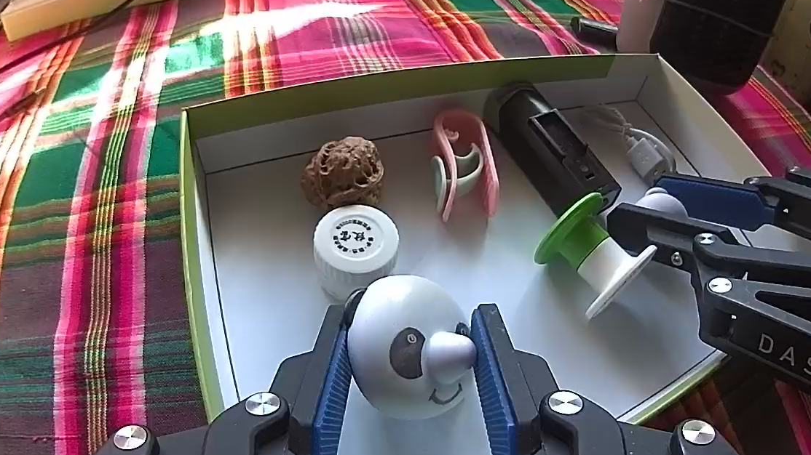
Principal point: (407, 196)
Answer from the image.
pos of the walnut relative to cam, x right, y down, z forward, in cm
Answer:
(-2.2, -1.0, 14.6)
